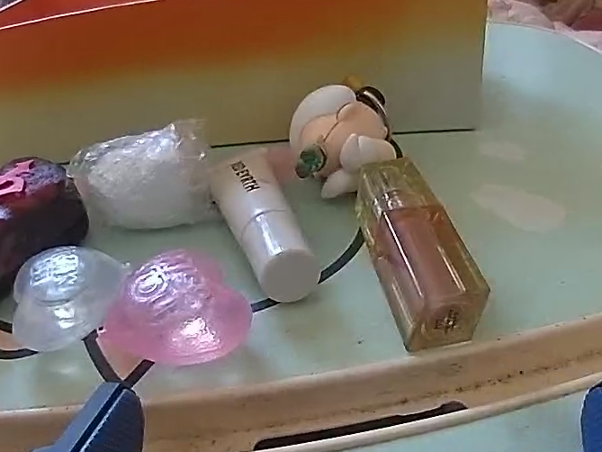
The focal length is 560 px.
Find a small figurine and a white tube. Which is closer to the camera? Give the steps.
Small figurine: pixel (341, 127), depth ≈ 18.6 cm
White tube: pixel (251, 201), depth ≈ 16.4 cm
Compare the depths: 16.4 < 18.6
Closer: white tube
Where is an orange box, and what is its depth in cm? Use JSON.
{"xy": [226, 42], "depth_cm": 20.7}
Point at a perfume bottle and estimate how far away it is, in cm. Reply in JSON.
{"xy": [435, 290], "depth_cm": 13.3}
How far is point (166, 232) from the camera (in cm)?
18.0
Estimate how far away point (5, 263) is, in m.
0.147
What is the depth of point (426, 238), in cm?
14.9
